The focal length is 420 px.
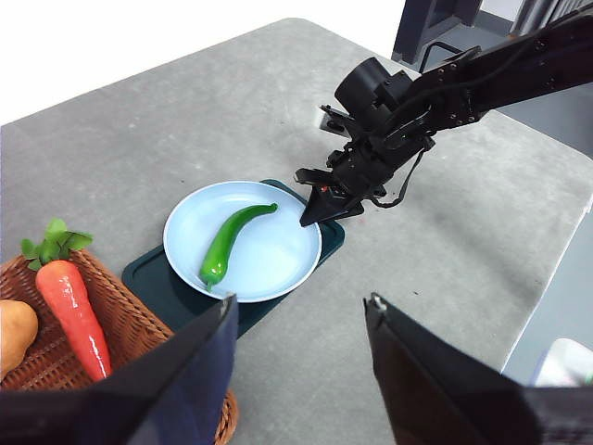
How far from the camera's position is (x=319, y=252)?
55.4cm

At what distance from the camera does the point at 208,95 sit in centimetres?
80.4

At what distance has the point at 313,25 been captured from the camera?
1.060 m

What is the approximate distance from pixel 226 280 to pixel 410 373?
454 millimetres

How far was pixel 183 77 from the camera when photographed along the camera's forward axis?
834mm

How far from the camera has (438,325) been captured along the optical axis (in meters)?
0.526

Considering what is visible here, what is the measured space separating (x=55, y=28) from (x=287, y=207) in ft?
1.500

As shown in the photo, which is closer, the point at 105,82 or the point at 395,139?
the point at 395,139

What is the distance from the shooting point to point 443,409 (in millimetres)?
79

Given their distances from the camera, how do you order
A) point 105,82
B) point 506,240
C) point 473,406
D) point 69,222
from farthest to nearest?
1. point 105,82
2. point 506,240
3. point 69,222
4. point 473,406

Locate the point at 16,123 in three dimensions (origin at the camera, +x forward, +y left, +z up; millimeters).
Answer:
(685, 466, 162)

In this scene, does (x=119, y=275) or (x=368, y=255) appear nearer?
(x=119, y=275)

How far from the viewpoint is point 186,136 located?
2.350 feet

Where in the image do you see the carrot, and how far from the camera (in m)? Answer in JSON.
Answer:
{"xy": [75, 307], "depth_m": 0.426}

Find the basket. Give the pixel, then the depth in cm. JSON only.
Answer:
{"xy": [37, 372], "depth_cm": 42.5}

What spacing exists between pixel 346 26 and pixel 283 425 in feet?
3.635

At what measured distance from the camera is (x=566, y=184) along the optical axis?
746mm

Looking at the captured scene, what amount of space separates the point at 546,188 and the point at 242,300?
561 millimetres

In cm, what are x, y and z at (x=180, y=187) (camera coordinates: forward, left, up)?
(63.5, 18.6, 5.4)
